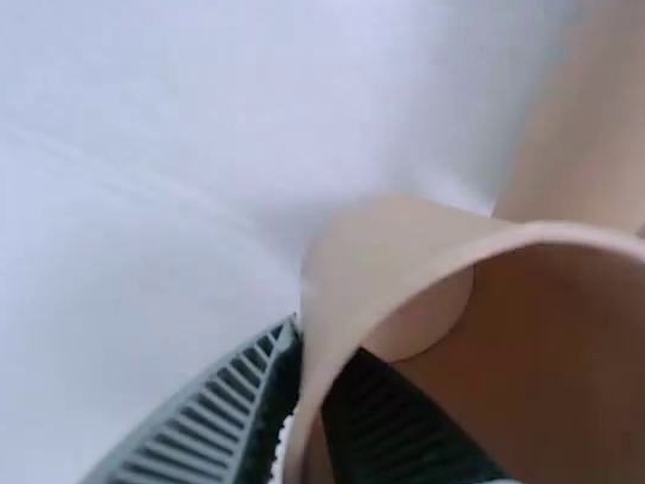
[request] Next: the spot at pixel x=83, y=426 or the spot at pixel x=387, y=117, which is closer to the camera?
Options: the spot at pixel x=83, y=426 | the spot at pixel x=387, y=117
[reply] the spot at pixel x=387, y=117
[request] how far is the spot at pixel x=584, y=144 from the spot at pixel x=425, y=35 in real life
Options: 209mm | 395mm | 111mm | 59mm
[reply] 59mm
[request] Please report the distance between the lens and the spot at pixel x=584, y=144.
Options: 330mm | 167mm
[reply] 167mm
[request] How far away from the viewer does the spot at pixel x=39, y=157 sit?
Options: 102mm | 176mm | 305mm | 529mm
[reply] 176mm
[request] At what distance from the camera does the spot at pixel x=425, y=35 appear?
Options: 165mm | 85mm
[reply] 165mm
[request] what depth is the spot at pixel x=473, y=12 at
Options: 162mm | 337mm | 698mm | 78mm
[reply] 162mm
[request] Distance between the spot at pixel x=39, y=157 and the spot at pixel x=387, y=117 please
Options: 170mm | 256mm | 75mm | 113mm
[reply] 113mm
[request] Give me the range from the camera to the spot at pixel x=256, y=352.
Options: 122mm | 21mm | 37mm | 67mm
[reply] 122mm
